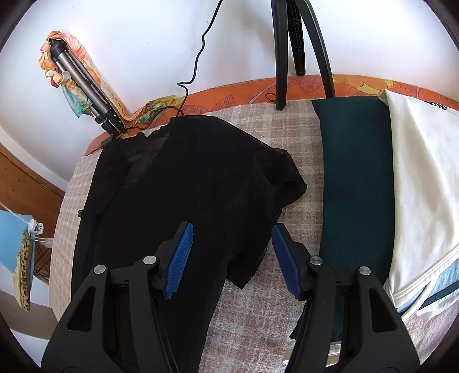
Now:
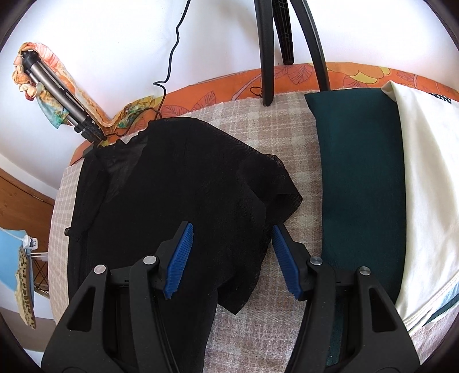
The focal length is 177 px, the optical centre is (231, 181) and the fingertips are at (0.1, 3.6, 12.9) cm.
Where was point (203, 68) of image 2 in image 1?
[224, 74]
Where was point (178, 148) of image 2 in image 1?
[199, 141]
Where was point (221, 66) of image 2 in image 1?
[240, 73]
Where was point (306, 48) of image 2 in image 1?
[315, 59]
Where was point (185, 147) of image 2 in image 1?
[206, 140]
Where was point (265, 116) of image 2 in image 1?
[278, 119]
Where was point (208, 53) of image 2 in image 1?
[229, 60]
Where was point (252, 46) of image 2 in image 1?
[269, 57]
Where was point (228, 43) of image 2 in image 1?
[248, 53]
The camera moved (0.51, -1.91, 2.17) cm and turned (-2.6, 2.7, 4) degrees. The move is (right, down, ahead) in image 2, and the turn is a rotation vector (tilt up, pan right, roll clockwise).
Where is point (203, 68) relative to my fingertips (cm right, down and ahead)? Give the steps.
Same point in image 1: (224, 74)
Lens distortion: too large to triangulate
Estimated depth: about 23.7 cm
Right of the camera: about -4.4 cm
Down from the camera: about -17.8 cm
Offset = (right, down, depth) - fingertips = (-4.4, -17.8, 23.7) - (0.1, 3.6, 12.9) = (-4.5, -21.4, 10.8) cm
Between the fingers? no
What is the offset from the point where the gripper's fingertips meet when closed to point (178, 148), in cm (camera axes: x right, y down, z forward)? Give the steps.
Same point in image 1: (199, 141)
Lens distortion: small
Without the rotation = (199, 141) rotated by (2.6, -2.7, -4) degrees = (187, 135)
Parallax in y = 135 - 148 = -13 px
Pixels from centre = 135 - 181 = -46 px
Depth = (focal length * move down - pixels from centre * move ahead) / parallax = (177 * (-1.91) - (-46) * 2.17) / (-13) = (-338.07 - (-99.82)) / (-13) = -238.25 / (-13) = 18.3 cm
Right of the camera: about -5.7 cm
Down from the camera: about -3.5 cm
Offset = (right, down, depth) - fingertips = (-5.7, -3.5, 18.3) - (0.1, 3.6, 12.9) = (-5.8, -7.1, 5.4) cm
Between the fingers? no
